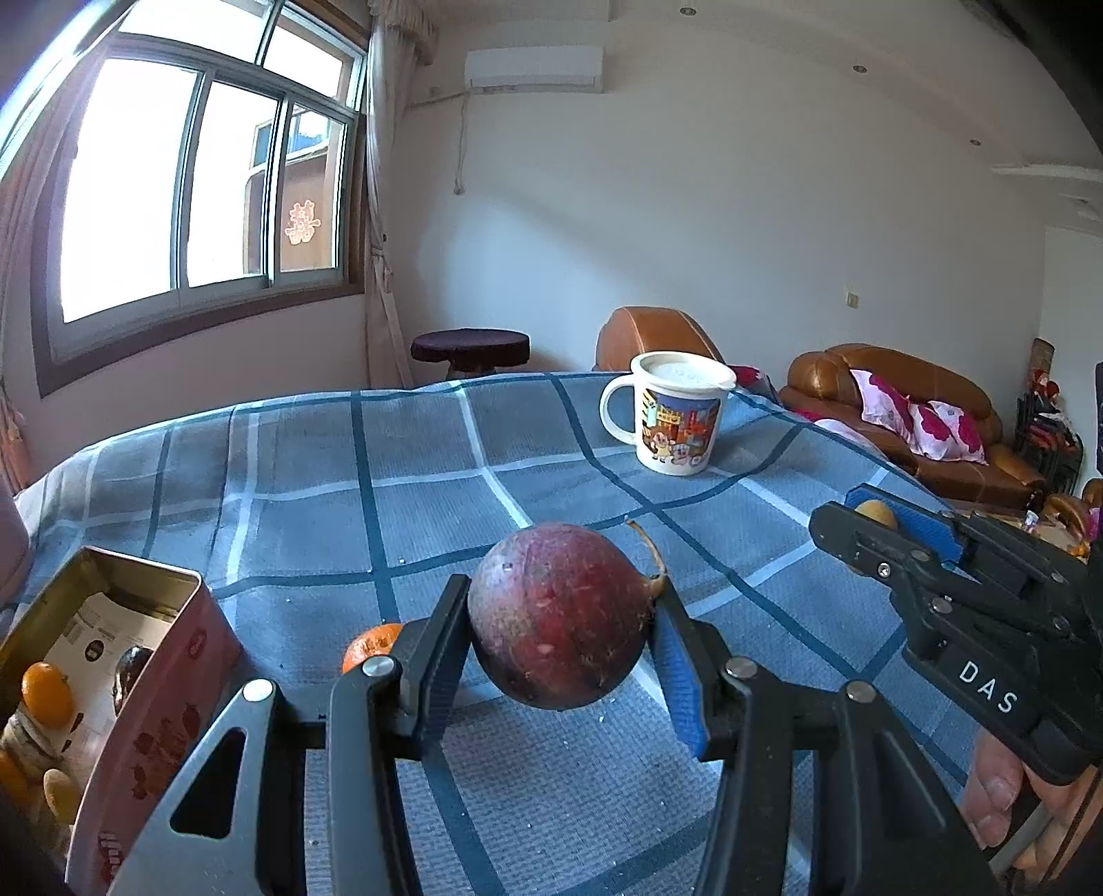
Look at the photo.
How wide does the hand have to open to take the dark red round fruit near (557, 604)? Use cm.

around 4.5 centimeters

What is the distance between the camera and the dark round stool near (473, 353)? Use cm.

around 196.0 centimeters

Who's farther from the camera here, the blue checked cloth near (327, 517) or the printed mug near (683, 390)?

the printed mug

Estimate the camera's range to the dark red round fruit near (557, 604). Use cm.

around 9.1 centimeters

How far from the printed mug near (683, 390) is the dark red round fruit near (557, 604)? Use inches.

around 11.3 inches

